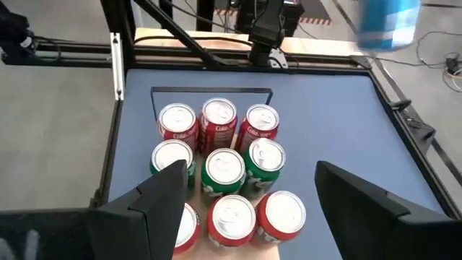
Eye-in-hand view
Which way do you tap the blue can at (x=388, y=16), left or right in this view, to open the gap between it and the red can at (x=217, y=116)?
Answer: Right
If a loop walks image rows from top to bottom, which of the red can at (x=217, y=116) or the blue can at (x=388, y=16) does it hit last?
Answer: The red can
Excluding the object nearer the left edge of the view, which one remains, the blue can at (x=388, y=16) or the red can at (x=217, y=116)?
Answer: The blue can
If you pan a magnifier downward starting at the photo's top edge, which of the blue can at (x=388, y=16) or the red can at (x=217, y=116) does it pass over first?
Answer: The blue can
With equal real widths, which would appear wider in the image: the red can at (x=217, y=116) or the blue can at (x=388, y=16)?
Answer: The blue can
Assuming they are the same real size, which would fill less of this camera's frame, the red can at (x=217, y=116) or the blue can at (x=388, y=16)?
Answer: The red can
